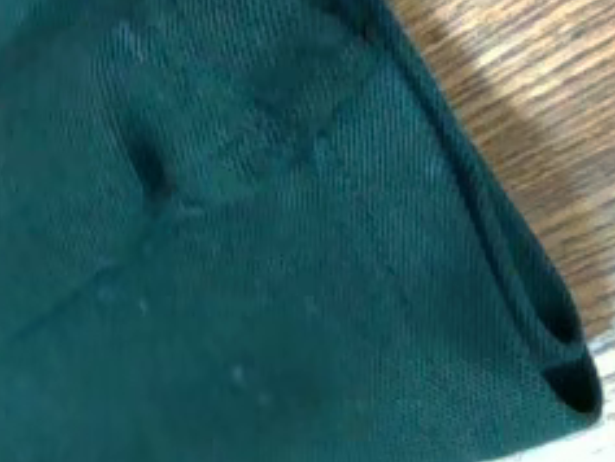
Q: What distance separates the surface at (260, 330) from the camera?
A: 14.9 centimetres
Q: Which has the lower depth value, the surface at (53, 325) or the surface at (94, 99)?
A: the surface at (94, 99)
Q: So how far away from us is the surface at (198, 37) in this picture?
A: 12.9 centimetres
Q: When you look at this picture and think about how far things are from the camera, which would you say is nearer, the surface at (60, 398) or the surface at (273, 255)?
A: the surface at (273, 255)
Q: At what distance from the camera does the surface at (219, 172) appear?
A: 13.8 centimetres
